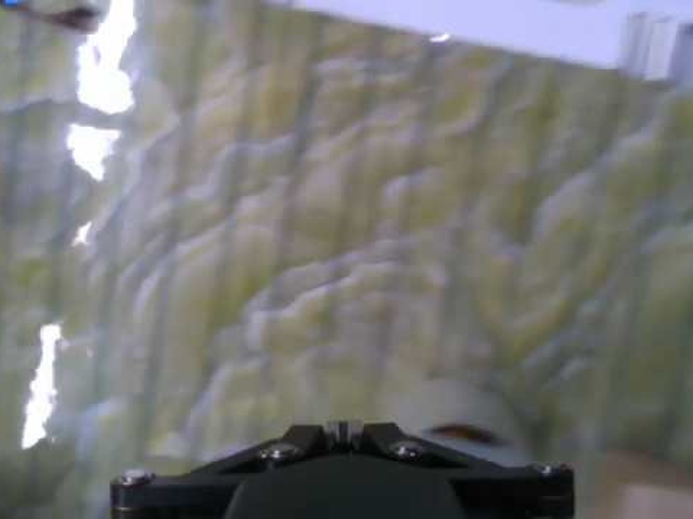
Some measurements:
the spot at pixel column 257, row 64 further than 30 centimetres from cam yep
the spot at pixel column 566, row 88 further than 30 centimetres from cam yep
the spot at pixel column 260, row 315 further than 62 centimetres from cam nope
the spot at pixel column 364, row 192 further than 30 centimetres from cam yep
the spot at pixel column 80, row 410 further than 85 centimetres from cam nope
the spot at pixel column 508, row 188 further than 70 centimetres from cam nope
